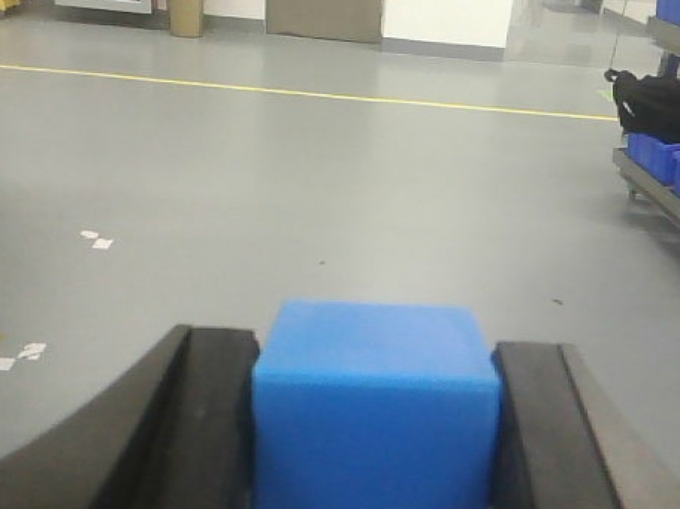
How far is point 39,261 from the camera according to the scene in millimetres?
2143

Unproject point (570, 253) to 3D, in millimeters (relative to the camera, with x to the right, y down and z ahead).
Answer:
(783, -6, 2500)

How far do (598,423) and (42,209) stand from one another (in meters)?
2.571

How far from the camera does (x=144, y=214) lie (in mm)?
2482

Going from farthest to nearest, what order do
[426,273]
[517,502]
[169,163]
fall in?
[169,163] → [426,273] → [517,502]

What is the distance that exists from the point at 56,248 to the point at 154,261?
0.296m

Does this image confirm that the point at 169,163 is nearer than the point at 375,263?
No

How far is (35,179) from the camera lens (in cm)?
265.7

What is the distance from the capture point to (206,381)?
10.3 cm

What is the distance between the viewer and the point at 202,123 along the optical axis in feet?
11.198

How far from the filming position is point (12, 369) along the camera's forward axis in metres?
1.701

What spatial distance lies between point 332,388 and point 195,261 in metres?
2.162

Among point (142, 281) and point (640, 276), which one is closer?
point (142, 281)

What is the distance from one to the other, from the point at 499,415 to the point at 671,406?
74.05 inches

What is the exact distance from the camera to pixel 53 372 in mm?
1700

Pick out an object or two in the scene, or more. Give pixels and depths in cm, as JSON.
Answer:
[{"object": "blue block", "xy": [374, 454], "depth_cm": 10.2}]

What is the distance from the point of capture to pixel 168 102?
3668 millimetres

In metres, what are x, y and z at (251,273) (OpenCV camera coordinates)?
(-0.258, 0.056, 2.179)
